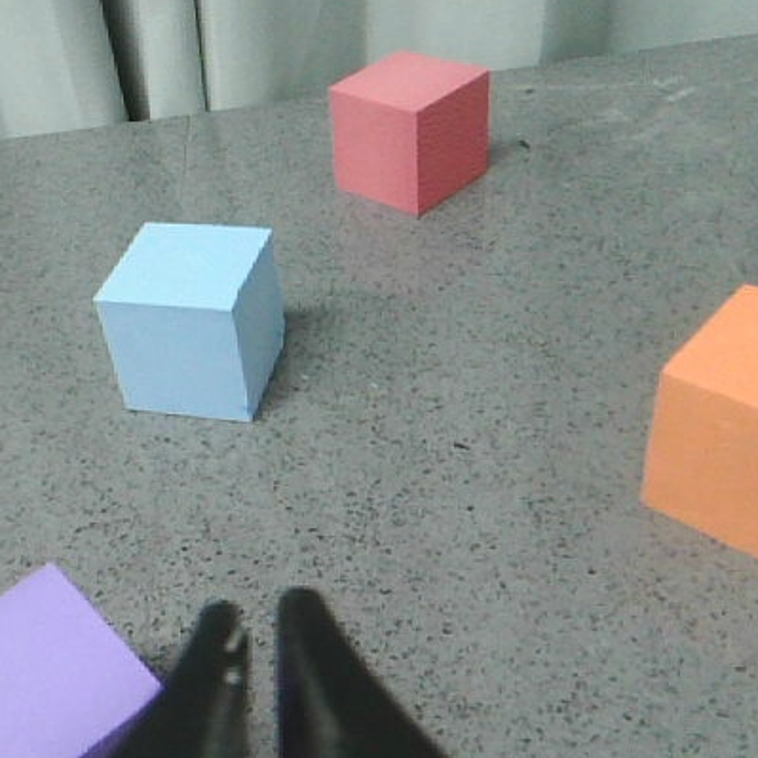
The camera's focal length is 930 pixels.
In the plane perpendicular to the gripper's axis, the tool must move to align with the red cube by 7.5 centimetres right and 4.5 centimetres up.
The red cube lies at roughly 47.3 centimetres from the camera.
